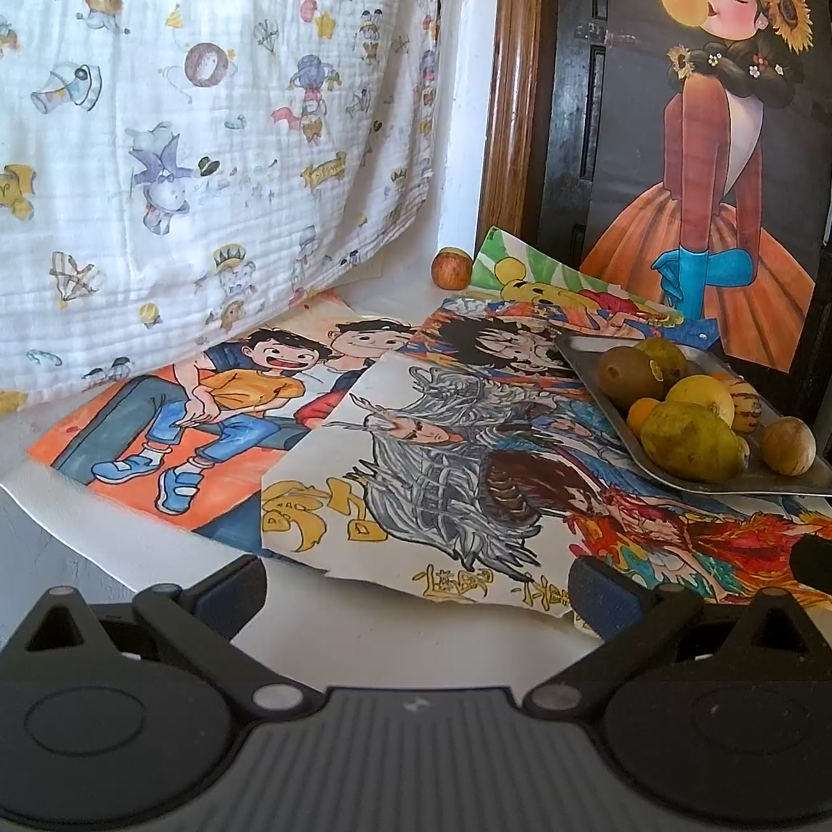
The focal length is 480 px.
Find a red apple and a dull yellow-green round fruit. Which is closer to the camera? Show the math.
Red apple: at (450, 267), depth ~ 68.9 cm
Dull yellow-green round fruit: at (788, 443), depth ~ 28.1 cm
Comparison: 28.1 < 68.9
Closer to the camera: dull yellow-green round fruit
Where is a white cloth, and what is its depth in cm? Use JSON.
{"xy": [130, 183], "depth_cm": 21.8}
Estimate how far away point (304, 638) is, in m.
0.16
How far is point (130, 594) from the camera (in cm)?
16.5
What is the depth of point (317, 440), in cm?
27.9
